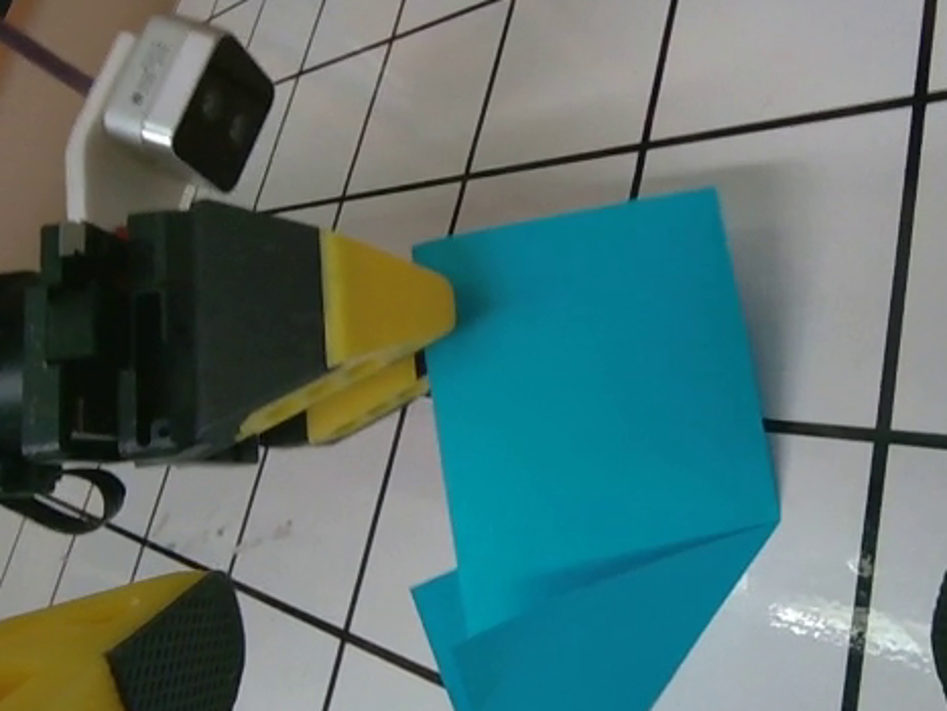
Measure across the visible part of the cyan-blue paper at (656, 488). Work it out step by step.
True size ≈ 9.0 cm
Opposite edges: (453, 527), (771, 467)
Size in the image = √((771 - 453)² + (527 - 467)²) = 324 px
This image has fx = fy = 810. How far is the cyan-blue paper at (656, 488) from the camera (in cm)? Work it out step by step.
Distance = focal length × true size / size in the image = 810 × 9.0 / 324 = 22.5 cm
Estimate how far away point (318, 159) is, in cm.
46.3
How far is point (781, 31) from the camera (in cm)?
27.5
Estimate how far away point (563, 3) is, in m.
0.360
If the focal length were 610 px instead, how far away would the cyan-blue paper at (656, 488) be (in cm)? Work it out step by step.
Distance = focal length × true size / size in the image = 610 × 9.0 / 324 = 16.9 cm
